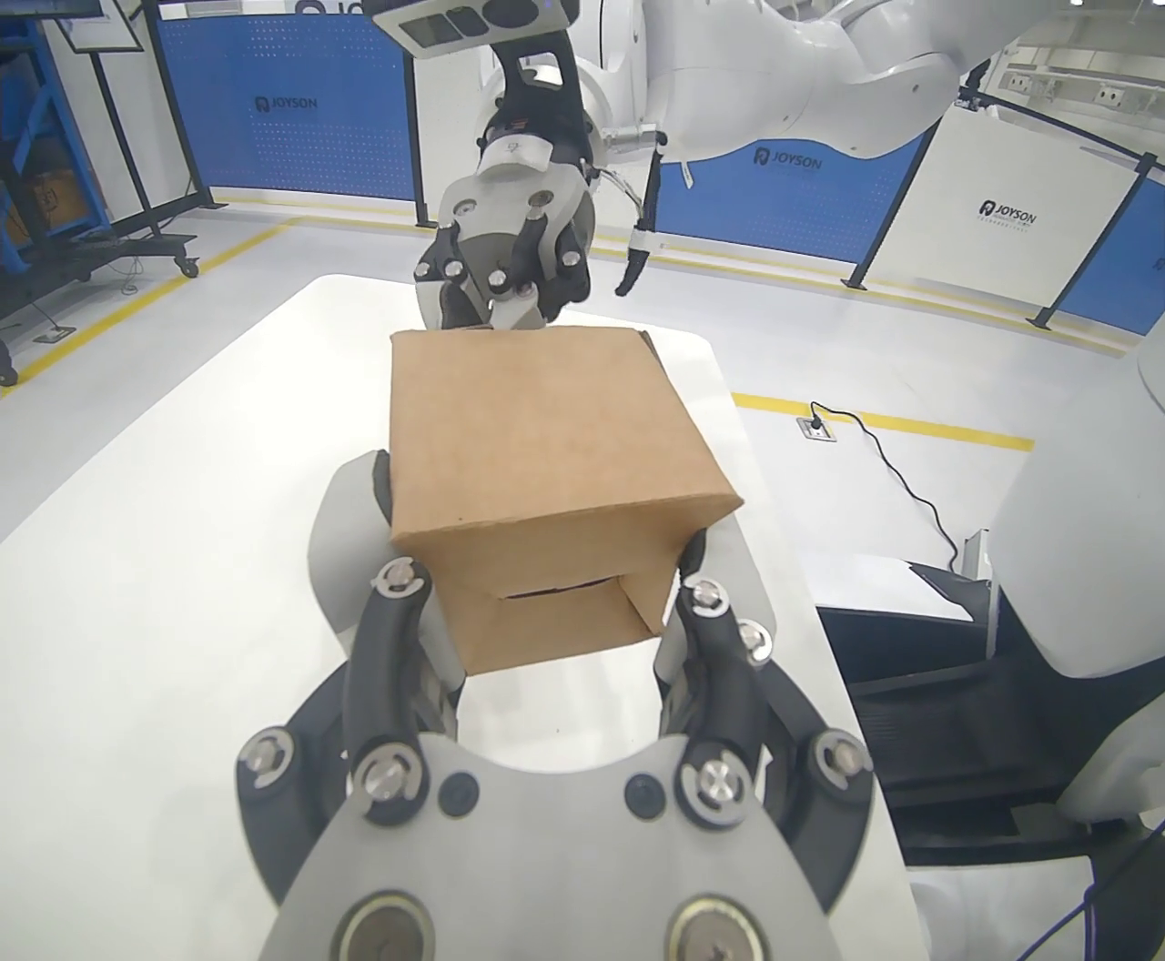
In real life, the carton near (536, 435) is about 10.9 cm long.
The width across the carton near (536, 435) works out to 7.6 cm.
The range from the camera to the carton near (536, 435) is 10.7 cm.
